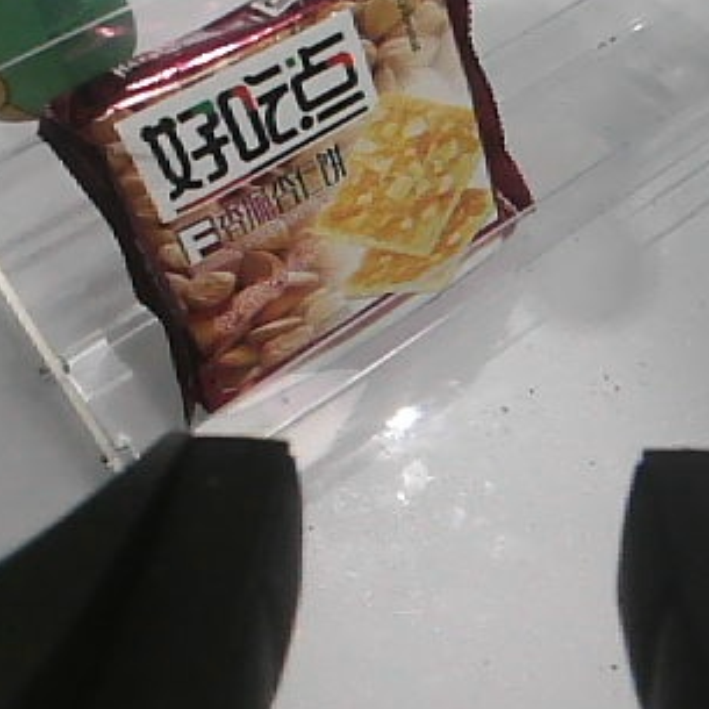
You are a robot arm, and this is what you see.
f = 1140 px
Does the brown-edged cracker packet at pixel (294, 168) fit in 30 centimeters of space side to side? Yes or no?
yes

